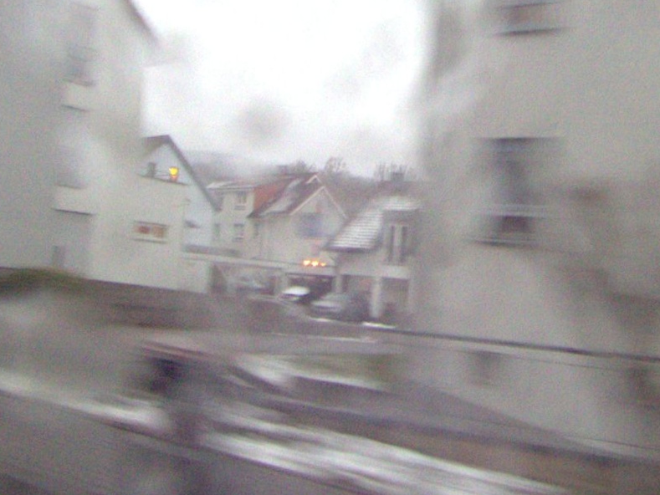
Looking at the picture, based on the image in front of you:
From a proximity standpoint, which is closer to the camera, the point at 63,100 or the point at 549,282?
the point at 549,282

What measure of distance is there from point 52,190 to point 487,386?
14242 millimetres

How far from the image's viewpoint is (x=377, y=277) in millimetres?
45940

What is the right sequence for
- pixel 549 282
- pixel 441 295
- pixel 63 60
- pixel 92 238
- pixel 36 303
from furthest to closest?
pixel 92 238
pixel 63 60
pixel 441 295
pixel 549 282
pixel 36 303

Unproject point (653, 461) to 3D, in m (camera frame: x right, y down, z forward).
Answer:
(2.07, 1.32, 5.19)

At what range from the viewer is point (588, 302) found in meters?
5.47

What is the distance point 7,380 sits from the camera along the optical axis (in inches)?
293

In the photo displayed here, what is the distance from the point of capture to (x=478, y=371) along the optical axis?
1129 cm

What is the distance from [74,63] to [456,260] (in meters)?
15.4

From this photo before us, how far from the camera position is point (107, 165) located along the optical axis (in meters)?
23.9

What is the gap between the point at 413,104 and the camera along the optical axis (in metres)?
11.7

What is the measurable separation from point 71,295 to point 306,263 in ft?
25.8

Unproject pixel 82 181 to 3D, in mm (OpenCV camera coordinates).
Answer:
(-6929, -1773, 23358)

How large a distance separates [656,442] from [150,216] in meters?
21.3

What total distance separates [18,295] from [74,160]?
51.3ft

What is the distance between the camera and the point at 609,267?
533 cm

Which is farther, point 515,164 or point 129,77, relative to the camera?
point 129,77

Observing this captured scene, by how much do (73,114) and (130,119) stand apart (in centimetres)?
185

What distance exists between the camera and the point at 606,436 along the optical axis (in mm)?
10187

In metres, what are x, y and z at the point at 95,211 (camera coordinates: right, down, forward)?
(-6.65, -0.97, 23.68)

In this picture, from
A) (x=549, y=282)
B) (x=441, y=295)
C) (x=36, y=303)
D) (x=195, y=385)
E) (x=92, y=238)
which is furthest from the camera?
(x=92, y=238)

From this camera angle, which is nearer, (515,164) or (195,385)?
(195,385)

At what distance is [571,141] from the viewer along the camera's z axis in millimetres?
10734
